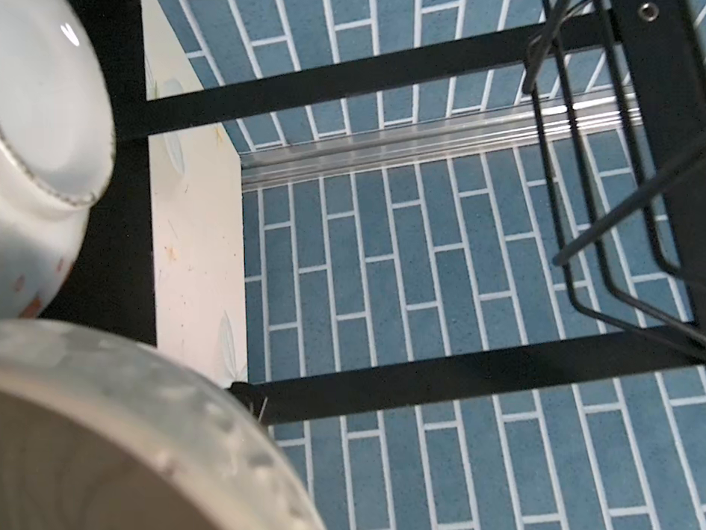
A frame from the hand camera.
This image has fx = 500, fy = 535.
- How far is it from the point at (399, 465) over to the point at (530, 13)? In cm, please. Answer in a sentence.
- It comes to 44.1 cm.
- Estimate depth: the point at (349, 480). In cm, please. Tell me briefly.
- 52.7 cm.
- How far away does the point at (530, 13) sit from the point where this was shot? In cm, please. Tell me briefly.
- Depth: 50.9 cm.
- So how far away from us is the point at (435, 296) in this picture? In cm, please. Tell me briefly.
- 58.6 cm, roughly.
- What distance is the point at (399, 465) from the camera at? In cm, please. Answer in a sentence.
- The camera is 52.6 cm from the point at (399, 465).
